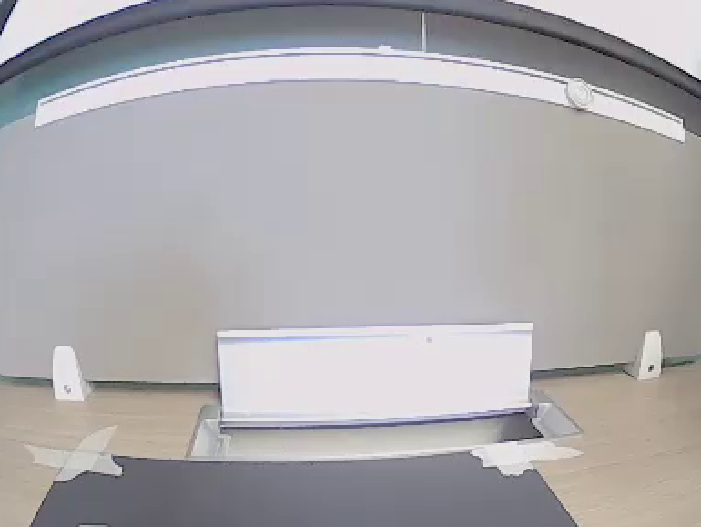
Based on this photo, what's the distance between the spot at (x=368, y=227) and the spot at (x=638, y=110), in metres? 0.367 metres
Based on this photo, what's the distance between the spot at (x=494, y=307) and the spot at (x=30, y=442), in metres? 0.499 metres
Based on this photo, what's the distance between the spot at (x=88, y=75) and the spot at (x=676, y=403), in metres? 0.791 metres
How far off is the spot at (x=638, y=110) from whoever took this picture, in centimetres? 49.1 centimetres
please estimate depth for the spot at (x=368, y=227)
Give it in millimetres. 488 millimetres
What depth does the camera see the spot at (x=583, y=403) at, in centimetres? 48.4 centimetres
